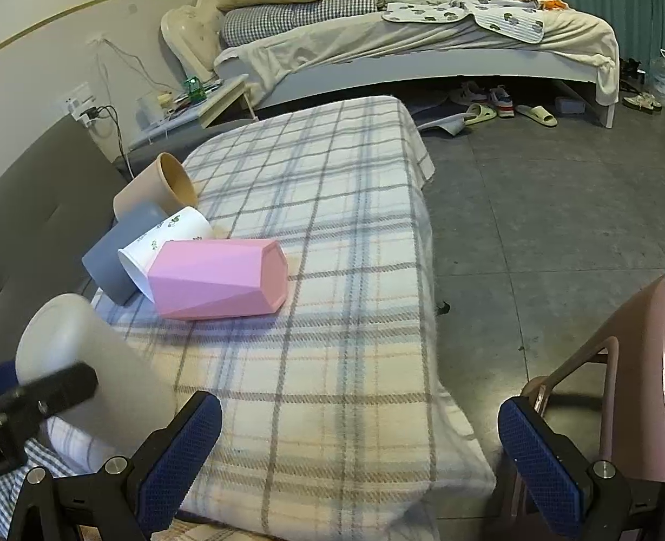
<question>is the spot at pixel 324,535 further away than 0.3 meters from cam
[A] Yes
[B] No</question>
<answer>B</answer>
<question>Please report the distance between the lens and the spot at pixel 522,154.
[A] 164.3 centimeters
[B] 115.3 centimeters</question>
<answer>B</answer>
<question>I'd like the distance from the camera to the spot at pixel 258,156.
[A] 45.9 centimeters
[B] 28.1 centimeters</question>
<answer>A</answer>
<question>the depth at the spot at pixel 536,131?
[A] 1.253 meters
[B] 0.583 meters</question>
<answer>A</answer>
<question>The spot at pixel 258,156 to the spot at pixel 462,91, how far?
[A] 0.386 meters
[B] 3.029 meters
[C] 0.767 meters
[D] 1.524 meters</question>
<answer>D</answer>
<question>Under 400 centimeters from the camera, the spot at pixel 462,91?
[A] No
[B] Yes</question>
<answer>B</answer>
